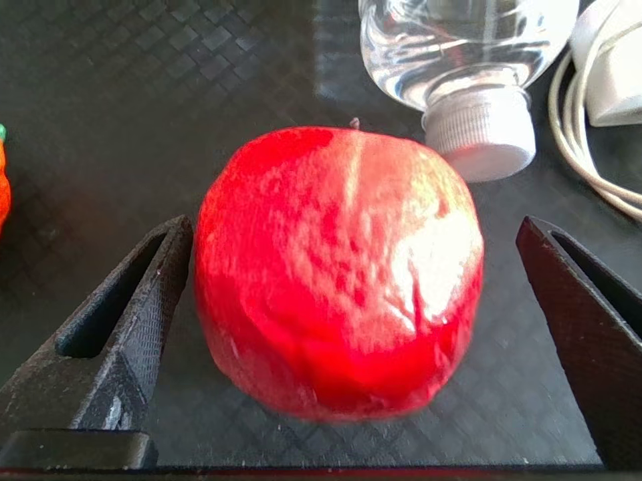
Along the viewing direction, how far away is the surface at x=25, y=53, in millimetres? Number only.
197

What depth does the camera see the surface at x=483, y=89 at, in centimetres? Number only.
12.6

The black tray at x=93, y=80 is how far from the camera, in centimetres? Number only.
19.1

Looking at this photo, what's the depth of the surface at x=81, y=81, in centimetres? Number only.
19.1

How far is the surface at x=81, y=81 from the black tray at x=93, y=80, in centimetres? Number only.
0.6

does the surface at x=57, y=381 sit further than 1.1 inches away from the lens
Yes

